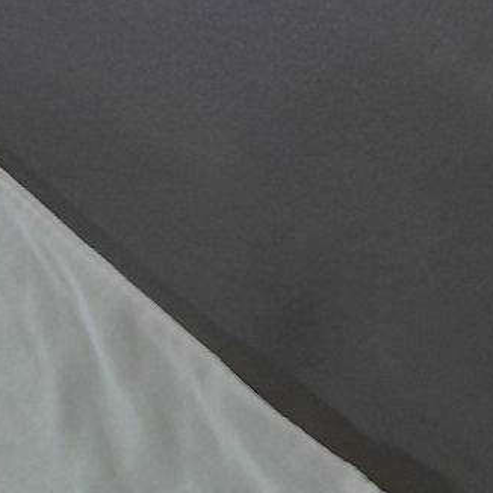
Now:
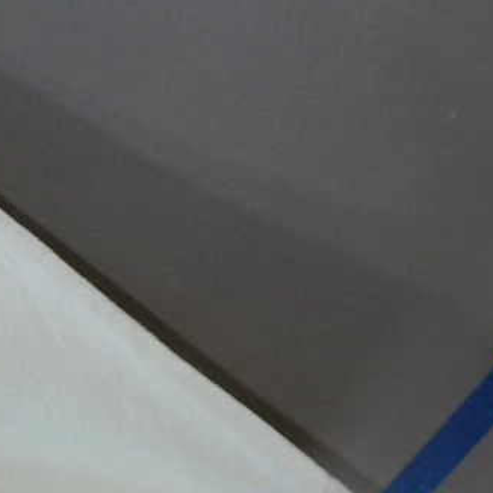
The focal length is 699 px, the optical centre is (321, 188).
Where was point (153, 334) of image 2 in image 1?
[234, 373]
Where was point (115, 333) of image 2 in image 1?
[190, 370]
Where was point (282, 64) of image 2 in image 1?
[387, 56]
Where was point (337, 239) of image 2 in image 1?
[455, 259]
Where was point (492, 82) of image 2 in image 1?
out of view
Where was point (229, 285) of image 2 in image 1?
[324, 314]
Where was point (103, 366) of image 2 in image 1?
[175, 410]
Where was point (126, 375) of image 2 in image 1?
[202, 421]
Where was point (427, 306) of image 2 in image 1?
out of view
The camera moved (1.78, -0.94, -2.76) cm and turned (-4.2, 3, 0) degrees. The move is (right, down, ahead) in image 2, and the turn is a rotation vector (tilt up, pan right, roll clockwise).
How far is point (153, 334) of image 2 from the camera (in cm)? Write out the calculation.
Same point in image 1: (234, 373)
Lens distortion: small
Without the rotation = (234, 373) rotated by (4.2, -3, 0) degrees = (198, 320)
Disparity in x = 198 - 153 = 45 px
Pixels from centre = 198 - 321 = -123 px
Depth = (focal length * move right - pixels from centre * move ahead) / disparity = (699 * 1.78 - (-123) * (-2.76)) / 45 = (1244.22 - 339.48) / 45 = 904.74 / 45 = 20.1 cm
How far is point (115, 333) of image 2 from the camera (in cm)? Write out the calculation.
Same point in image 1: (190, 370)
Lens distortion: small
Without the rotation = (190, 370) rotated by (4.2, -3, 0) degrees = (154, 318)
Disparity in x = 154 - 115 = 39 px
Pixels from centre = 154 - 321 = -167 px
Depth = (focal length * move right - pixels from centre * move ahead) / disparity = (699 * 1.78 - (-167) * (-2.76)) / 39 = (1244.22 - 460.92) / 39 = 783.3 / 39 = 20.1 cm
